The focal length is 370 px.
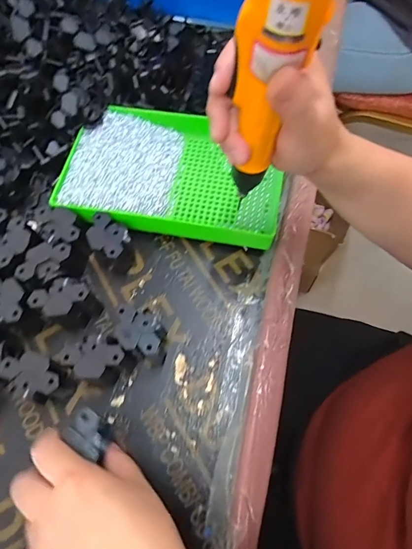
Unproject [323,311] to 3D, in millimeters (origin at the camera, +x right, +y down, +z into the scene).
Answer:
(377, 118, 1193)

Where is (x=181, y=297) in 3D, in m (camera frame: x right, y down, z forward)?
(-0.026, 0.025, 0.393)

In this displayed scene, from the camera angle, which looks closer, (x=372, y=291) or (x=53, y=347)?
(x=53, y=347)

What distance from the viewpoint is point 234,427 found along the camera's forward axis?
13.37 inches

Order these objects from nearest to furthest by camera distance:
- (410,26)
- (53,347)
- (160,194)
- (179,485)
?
(179,485) < (53,347) < (160,194) < (410,26)

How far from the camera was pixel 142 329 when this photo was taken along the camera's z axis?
0.34m

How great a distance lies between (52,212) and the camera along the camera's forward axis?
395 mm

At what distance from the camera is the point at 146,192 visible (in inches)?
16.46

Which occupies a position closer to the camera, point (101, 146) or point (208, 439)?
point (208, 439)

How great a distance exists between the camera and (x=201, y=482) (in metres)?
0.32

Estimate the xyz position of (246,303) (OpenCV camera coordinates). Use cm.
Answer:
(4.2, 3.0, 38.2)

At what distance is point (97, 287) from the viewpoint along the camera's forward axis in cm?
40.3

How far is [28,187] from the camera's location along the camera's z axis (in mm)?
443

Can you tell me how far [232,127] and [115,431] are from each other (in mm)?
282

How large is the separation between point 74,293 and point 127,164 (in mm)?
166

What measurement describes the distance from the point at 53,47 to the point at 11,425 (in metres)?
0.42

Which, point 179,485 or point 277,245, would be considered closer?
point 179,485

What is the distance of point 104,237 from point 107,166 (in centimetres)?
10.0

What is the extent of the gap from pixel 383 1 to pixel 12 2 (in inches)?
29.13

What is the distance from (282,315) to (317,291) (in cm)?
83.3

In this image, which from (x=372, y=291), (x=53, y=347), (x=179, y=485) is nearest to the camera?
(x=179, y=485)

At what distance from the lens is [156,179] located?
42.8cm

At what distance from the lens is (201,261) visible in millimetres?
408
